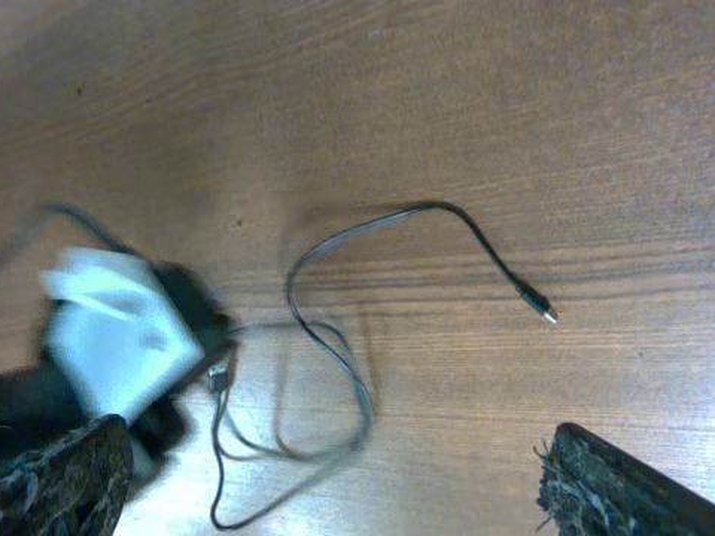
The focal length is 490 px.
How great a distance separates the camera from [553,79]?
0.834 feet

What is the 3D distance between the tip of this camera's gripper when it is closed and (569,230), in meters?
0.211

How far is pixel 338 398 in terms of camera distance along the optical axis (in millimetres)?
340

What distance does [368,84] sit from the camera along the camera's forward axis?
0.296 meters

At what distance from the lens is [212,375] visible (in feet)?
1.275

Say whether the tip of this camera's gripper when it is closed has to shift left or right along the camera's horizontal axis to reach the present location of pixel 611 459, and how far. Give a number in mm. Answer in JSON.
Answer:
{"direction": "right", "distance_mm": 43}

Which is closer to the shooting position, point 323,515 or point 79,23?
point 323,515

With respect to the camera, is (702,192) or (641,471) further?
(702,192)

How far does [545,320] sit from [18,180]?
486mm

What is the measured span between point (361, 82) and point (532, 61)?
0.326 feet

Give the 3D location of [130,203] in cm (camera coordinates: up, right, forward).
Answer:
(5.4, -19.0, 39.8)

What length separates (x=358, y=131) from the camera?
0.997 feet

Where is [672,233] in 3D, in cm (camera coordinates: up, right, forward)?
(1.7, 15.6, 24.3)

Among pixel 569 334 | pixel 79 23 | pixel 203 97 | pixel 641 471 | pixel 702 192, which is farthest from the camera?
pixel 79 23

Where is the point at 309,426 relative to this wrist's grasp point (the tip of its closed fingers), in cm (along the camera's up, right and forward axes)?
(-8.2, -3.3, 26.0)

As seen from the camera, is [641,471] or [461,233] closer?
[641,471]

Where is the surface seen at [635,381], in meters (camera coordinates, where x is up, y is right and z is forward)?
(-0.061, 0.148, 0.260)

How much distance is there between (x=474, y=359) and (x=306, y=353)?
0.392ft

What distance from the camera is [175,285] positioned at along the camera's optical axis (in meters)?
0.206

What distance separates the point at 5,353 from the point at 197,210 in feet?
1.076

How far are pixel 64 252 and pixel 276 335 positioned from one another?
241 mm

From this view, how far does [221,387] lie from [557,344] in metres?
0.255

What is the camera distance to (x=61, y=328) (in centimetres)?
22.3

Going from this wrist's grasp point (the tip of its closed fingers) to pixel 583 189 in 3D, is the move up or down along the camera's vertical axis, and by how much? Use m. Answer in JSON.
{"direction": "up", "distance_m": 0.076}

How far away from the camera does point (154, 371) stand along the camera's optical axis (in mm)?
206

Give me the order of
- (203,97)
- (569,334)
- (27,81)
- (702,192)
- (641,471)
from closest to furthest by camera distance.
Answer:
1. (641,471)
2. (702,192)
3. (569,334)
4. (203,97)
5. (27,81)

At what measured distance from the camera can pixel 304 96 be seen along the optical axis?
0.316 metres
